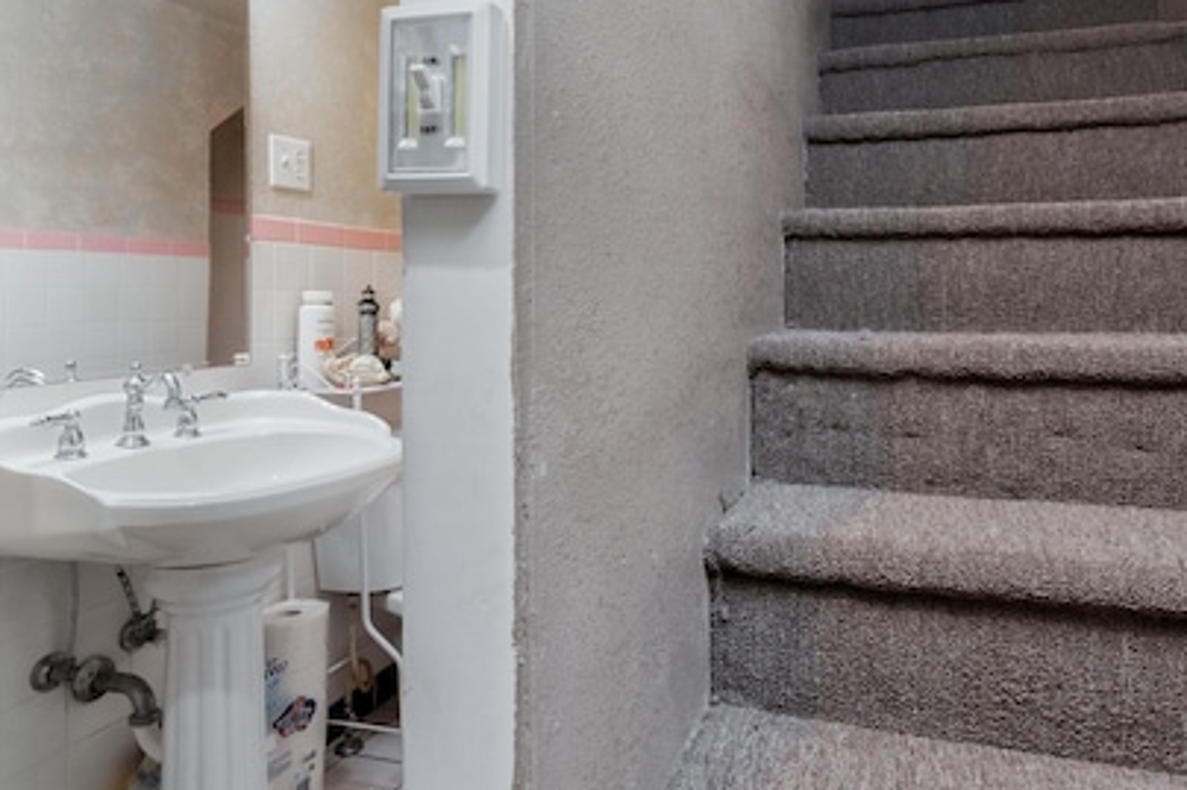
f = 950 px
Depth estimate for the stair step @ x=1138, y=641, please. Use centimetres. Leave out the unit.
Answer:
88
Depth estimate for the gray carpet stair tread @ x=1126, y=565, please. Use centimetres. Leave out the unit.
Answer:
88
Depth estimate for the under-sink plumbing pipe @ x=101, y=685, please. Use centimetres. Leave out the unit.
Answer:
136
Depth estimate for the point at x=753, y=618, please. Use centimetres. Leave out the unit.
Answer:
98
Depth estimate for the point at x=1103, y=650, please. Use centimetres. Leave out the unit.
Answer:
89
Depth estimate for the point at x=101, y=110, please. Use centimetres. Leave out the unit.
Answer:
151
